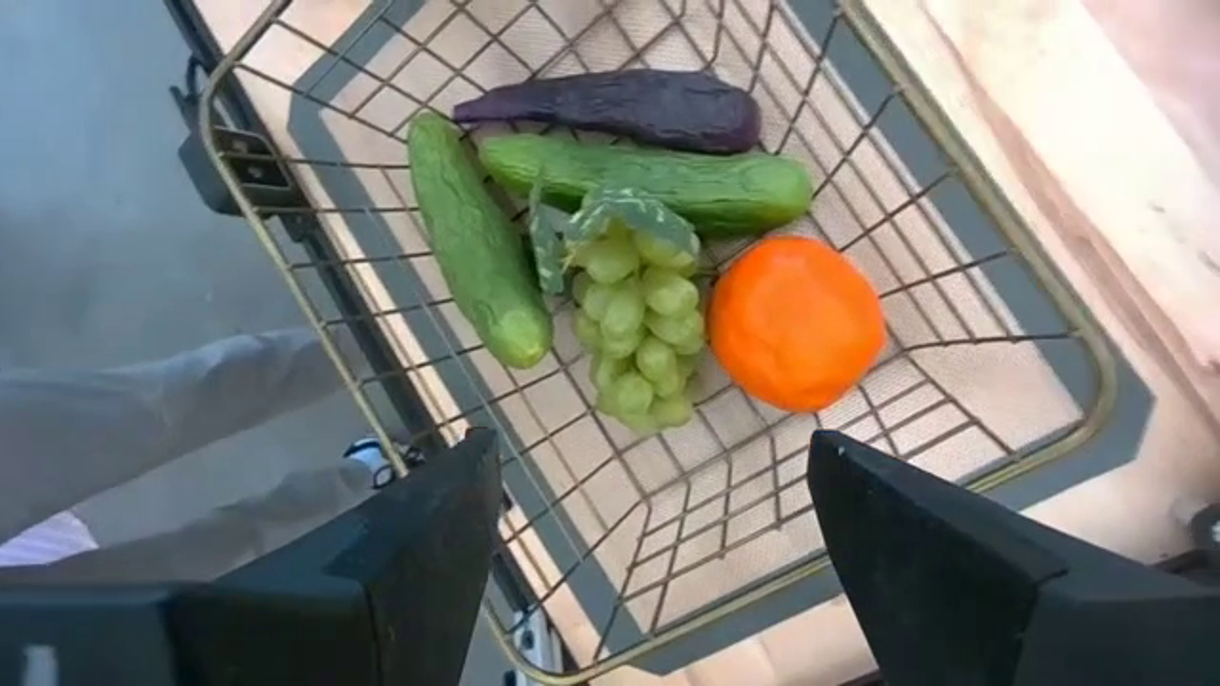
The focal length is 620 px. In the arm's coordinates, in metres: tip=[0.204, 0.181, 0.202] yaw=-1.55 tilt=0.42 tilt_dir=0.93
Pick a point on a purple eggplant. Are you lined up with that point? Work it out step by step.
Purple eggplant: pixel (610, 109)
Spot straight below the gripper: (758, 357)
Gap right in the image ~ -0.075 m
Gap up in the image ~ 0.113 m
Image right, in the arm's axes = (cos(yaw), sin(yaw)) = (cos(-1.55), sin(-1.55)) = (0.021, -1.000)
Image up, in the arm's axes = (-sin(yaw), cos(yaw)) = (1.000, 0.021)
Move = gap right * image right + gap up * image up = -0.075 * (0.021, -1.000) + 0.113 * (1.000, 0.021) = (0.111, 0.077) m
New position = tip + move = (0.204, 0.181) + (0.111, 0.077) = (0.315, 0.258) m
Length of the move = sqrt(0.111**2 + 0.077**2) = 0.135 m
Lined up (within 0.02 m)? 0.135 >= 0.02, so no
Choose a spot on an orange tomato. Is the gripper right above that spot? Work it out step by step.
Orange tomato: pixel (795, 326)
Spot straight below the gripper: (758, 357)
Gap right in the image ~ 0.014 m
Gap up in the image ~ 0.013 m
Image right, in the arm's axes = (cos(yaw), sin(yaw)) = (cos(-1.55), sin(-1.55)) = (0.021, -1.000)
Image up, in the arm's axes = (-sin(yaw), cos(yaw)) = (1.000, 0.021)
Move = gap right * image right + gap up * image up = 0.014 * (0.021, -1.000) + 0.013 * (1.000, 0.021) = (0.013, -0.014) m
New position = tip + move = (0.204, 0.181) + (0.013, -0.014) = (0.217, 0.167) m
Length of the move = sqrt(0.013**2 + (-0.014)**2) = 0.019 m
Lined up (within 0.02 m)? 0.019 < 0.02, so yes
